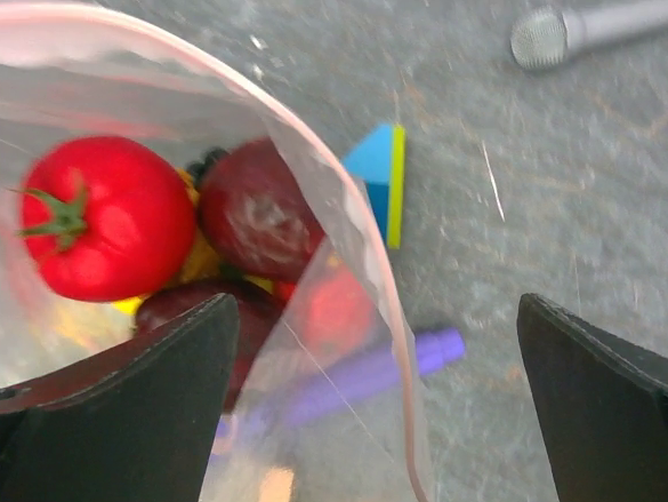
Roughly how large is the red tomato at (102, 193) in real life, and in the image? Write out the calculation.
Physical size ≈ 7.7 cm
Edges: (93, 136), (120, 300)
Apparent size = sqrt((120 - 93)^2 + (300 - 136)^2) = 166 px
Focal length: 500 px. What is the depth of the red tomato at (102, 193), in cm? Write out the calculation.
Distance from the camera = focal length * physical size / apparent size = 500 * 7.7 / 166 = 23.2 cm
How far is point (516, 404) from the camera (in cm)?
41.7
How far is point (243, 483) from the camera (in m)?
0.355
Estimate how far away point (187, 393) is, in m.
0.111
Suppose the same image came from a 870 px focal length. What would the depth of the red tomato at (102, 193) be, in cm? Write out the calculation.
Distance from the camera = focal length * physical size / apparent size = 870 * 7.7 / 166 = 40.4 cm
